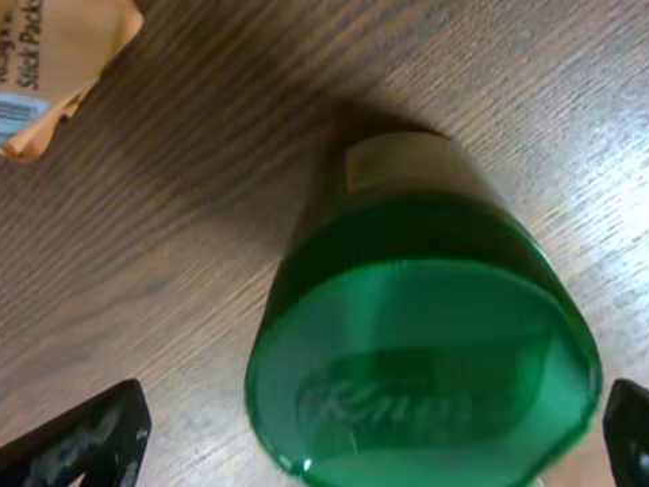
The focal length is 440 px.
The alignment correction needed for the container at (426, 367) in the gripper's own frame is 0.008 metres right and 0.019 metres up.
